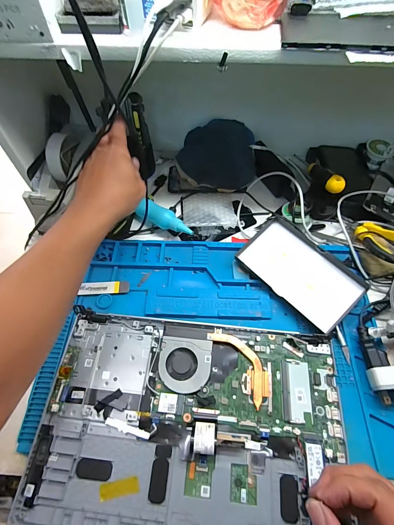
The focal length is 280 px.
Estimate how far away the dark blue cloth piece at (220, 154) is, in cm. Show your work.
Opposite edges: (175, 156), (254, 156)
Actual size: about 15.7 cm
Size in pixels = 254 - 175 = 79 px
Depth = focal length * actual size / size in pixels = 280 * 15.7 / 79 = 55.6 cm
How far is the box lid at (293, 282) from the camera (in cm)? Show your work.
Opposite edges: (254, 234), (349, 312)
Actual size: about 19.1 cm
Size in pixels = sqrt((349 - 254)^2 + (312 - 234)^2) = 123 px
Depth = focal length * actual size / size in pixels = 280 * 19.1 / 123 = 43.5 cm
